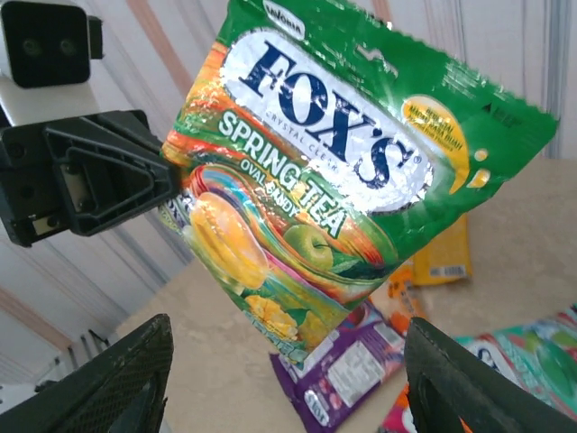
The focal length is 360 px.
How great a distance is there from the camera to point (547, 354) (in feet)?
1.150

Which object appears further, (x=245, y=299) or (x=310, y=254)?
(x=245, y=299)

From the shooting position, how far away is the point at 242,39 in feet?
0.501

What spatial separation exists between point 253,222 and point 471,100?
9.8 cm

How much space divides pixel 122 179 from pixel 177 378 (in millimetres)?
463

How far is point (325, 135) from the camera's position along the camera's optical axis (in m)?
0.146

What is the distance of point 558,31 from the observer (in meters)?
0.479

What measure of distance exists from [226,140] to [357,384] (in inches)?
14.19

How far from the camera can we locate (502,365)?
358 millimetres

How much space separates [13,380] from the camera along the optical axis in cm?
69.3

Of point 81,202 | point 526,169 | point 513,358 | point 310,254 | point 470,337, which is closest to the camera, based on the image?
point 310,254

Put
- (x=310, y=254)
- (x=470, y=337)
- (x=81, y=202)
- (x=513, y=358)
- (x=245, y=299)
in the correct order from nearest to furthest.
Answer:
(x=310, y=254), (x=245, y=299), (x=81, y=202), (x=513, y=358), (x=470, y=337)

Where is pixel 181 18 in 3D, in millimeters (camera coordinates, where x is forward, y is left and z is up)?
(725, 215, 403)

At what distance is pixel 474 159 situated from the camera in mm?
129

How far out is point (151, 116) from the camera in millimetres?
735

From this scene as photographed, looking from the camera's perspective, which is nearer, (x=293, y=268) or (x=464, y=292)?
(x=293, y=268)

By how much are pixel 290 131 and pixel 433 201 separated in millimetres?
64

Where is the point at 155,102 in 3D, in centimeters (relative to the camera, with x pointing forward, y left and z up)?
(73.3, 27.1, 23.2)

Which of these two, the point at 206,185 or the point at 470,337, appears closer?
the point at 206,185

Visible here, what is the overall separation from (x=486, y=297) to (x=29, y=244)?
489mm

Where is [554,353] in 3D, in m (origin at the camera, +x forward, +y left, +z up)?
(0.350, -0.266, -0.138)

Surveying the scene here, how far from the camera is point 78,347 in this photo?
725 millimetres

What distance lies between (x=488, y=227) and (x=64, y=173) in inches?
21.74
